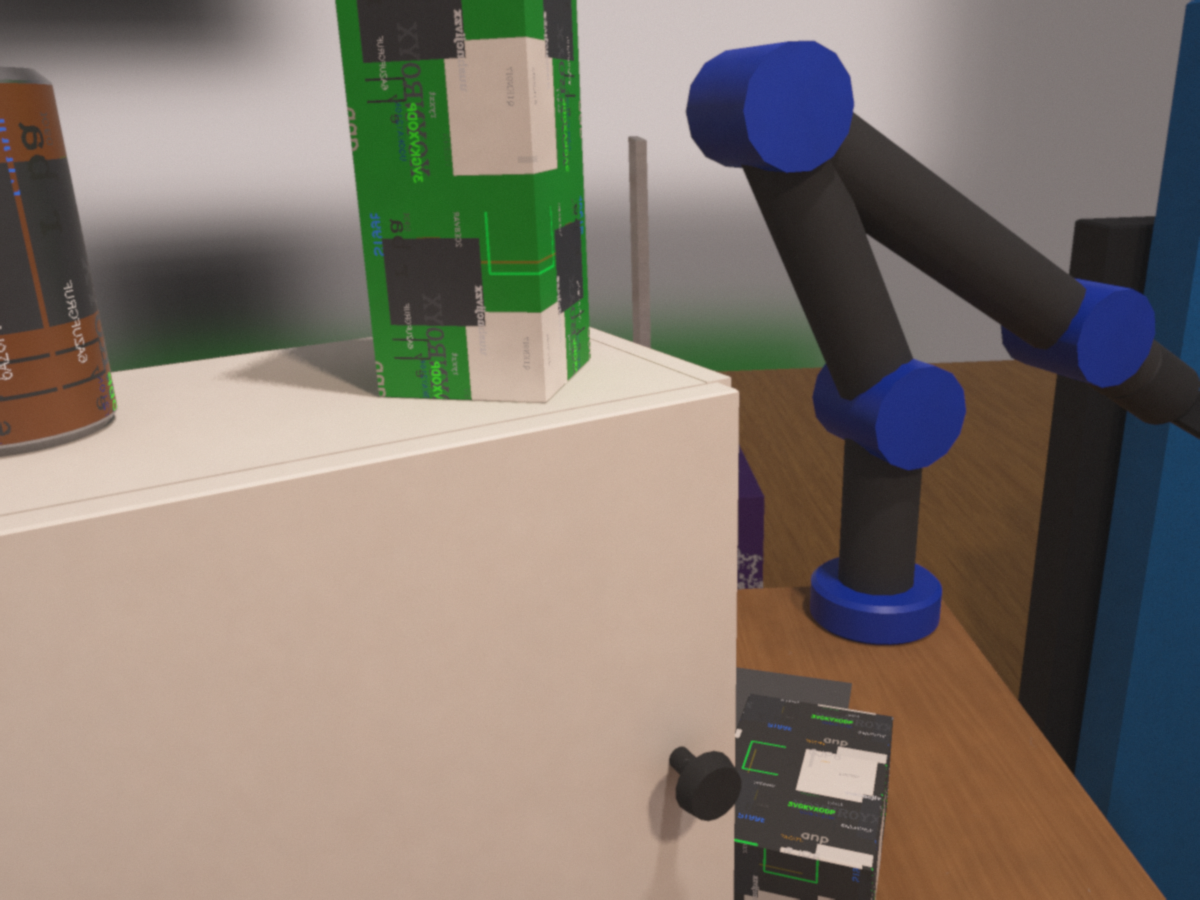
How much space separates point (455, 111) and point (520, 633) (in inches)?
7.30

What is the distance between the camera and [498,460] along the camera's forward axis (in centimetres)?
33.6

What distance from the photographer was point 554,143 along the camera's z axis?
36.3 cm

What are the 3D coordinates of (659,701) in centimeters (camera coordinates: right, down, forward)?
(2.4, 10.2, 40.1)

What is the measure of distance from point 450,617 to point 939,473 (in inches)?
139.45

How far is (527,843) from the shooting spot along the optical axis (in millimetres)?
388

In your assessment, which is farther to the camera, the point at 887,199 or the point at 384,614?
the point at 887,199

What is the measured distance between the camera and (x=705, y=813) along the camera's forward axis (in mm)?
392

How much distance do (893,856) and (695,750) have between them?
227mm

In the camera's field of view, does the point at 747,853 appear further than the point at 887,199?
No

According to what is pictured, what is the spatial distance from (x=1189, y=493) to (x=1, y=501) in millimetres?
1512

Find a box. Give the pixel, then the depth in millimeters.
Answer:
(809, 801), 520 millimeters

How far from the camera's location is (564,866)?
401 mm

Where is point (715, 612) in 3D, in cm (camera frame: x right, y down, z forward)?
(4.7, 6.6, 40.3)

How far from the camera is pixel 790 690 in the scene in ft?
2.41

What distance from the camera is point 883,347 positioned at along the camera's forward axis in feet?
2.37

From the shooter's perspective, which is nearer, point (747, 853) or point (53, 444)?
point (53, 444)

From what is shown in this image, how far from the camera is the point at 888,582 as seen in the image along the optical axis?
0.79 m
